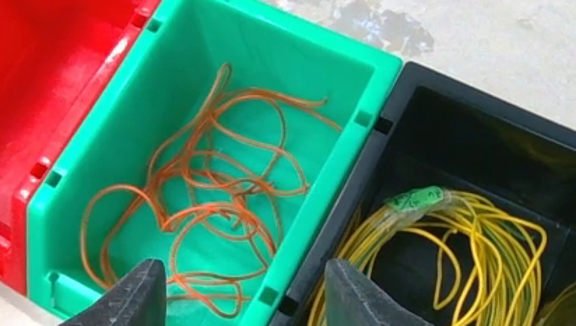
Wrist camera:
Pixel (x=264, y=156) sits 13.7 in from the camera.
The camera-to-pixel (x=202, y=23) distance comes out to 12.4 in.
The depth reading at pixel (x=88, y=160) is 11.0 in.
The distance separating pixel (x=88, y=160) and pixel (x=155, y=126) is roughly 2.1 in.
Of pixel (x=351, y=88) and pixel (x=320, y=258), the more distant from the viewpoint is pixel (x=351, y=88).
